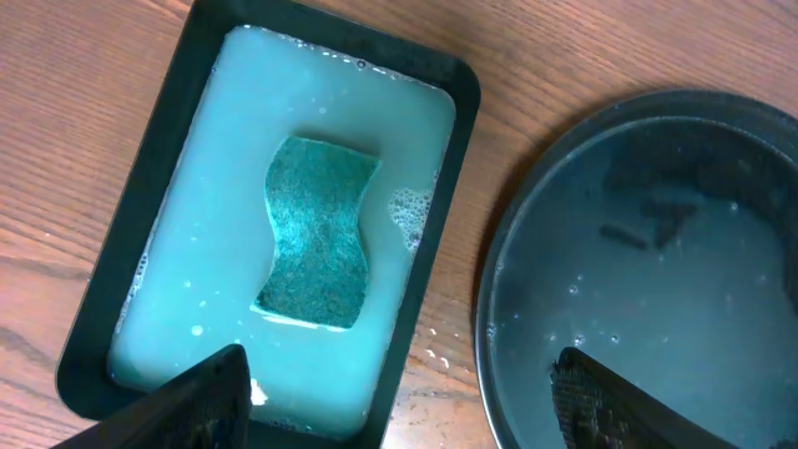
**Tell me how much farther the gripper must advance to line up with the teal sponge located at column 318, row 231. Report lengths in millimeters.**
Around 155 mm to go.

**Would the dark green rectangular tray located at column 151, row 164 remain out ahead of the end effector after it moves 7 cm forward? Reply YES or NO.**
YES

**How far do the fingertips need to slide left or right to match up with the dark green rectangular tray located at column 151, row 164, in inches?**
6.0 in left to line up with the dark green rectangular tray located at column 151, row 164.

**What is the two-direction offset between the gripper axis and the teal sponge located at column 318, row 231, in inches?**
The sideways and vertical offset from the gripper's axis to the teal sponge located at column 318, row 231 is 2.1 in left and 1.7 in down.

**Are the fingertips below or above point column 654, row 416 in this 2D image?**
In the 2D image, the fingertips are above point column 654, row 416.

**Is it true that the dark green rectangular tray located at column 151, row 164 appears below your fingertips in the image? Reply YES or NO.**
NO.

